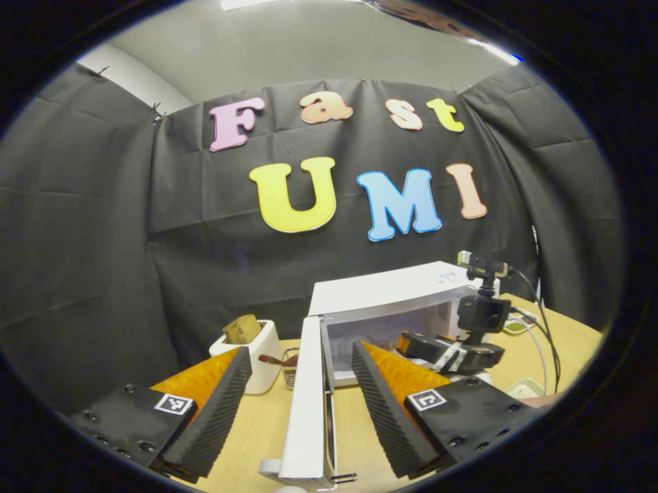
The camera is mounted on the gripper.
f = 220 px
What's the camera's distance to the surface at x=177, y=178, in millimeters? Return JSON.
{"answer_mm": 742}
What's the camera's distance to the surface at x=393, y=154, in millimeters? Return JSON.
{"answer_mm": 896}
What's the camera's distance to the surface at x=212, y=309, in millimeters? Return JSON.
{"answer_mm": 727}
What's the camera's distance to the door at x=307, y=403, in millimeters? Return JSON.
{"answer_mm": 159}
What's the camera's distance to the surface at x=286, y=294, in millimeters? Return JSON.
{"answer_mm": 782}
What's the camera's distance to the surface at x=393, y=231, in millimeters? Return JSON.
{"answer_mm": 865}
